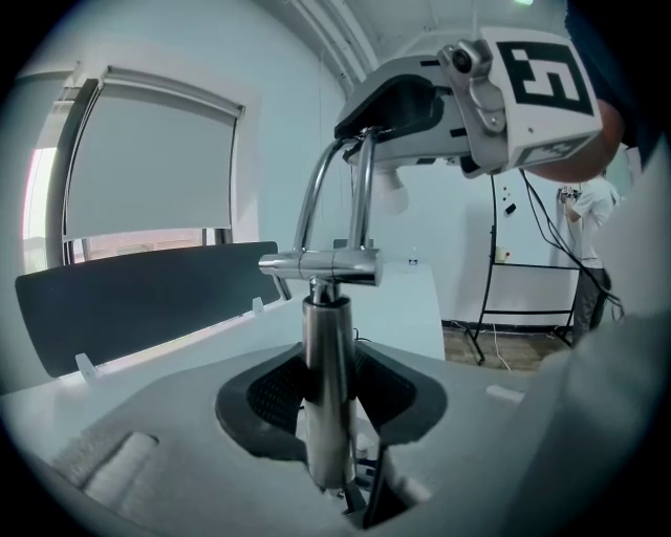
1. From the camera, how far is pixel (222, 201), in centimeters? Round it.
63 centimeters
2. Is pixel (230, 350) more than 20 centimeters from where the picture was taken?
Yes
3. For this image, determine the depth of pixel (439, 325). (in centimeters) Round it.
41 centimeters
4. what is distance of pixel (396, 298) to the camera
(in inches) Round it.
26 inches
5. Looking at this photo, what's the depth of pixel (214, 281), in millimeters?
408 millimeters
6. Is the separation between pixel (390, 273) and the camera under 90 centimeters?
No
